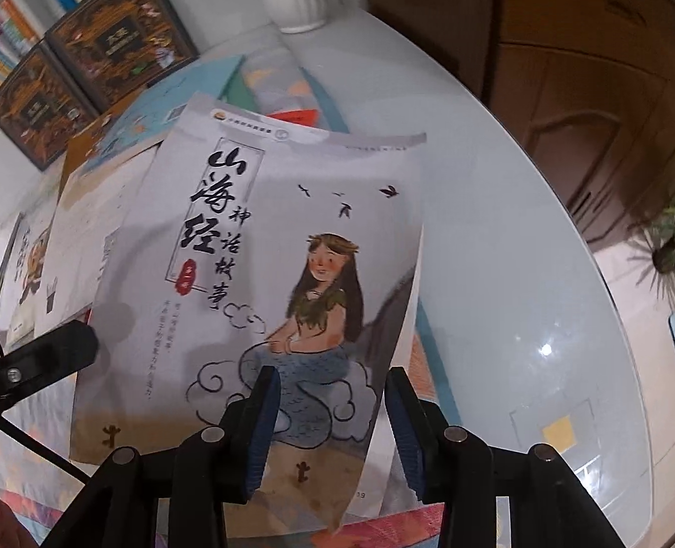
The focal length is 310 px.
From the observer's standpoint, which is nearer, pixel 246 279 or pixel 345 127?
pixel 246 279

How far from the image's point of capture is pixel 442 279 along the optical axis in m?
0.152

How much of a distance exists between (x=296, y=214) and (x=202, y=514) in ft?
0.444

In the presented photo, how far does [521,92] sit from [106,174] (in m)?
0.398

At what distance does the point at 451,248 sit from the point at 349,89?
0.575ft

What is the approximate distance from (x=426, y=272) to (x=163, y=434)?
0.485 ft

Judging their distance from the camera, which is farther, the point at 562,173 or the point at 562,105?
the point at 562,173

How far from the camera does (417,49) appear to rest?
0.263 metres

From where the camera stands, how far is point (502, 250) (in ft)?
0.507

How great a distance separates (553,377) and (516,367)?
0.079ft

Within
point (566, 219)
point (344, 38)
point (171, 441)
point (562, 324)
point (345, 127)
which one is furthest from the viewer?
point (344, 38)

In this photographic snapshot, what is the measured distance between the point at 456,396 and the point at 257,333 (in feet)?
0.315

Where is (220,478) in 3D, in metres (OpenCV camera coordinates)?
(-0.028, 0.049, 0.059)

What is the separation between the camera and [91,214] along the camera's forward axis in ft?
0.676

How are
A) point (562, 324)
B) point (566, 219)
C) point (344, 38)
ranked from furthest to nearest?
point (344, 38)
point (566, 219)
point (562, 324)

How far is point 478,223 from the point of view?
0.164 metres

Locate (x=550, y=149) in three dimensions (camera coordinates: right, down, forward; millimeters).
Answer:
(260, -157, 291)

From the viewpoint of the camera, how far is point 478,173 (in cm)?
17.9

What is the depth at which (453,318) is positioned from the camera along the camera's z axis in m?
0.143

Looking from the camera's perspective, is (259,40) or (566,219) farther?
(259,40)

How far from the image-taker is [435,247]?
0.161 meters

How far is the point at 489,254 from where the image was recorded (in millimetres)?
155

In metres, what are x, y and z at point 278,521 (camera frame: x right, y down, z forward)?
(-0.028, 0.119, 0.112)
